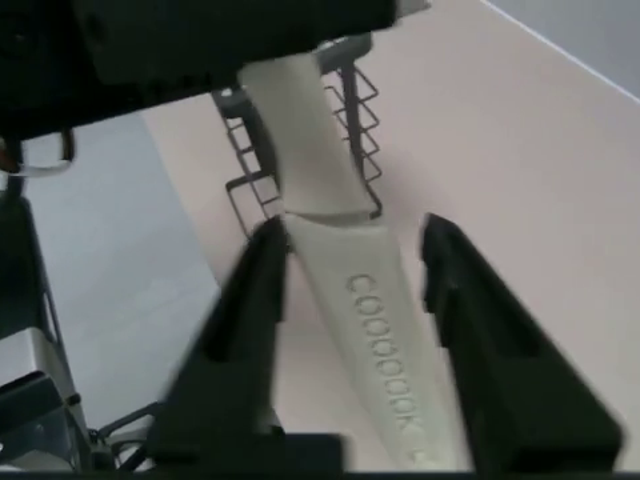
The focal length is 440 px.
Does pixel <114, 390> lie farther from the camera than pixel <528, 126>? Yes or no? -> Yes
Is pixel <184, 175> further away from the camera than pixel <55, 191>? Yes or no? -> No
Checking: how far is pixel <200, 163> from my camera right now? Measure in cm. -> Depth: 51.7 cm.
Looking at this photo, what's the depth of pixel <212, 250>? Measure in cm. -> Close to 45.0 cm.
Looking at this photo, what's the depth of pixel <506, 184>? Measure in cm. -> Roughly 45.5 cm from the viewpoint.
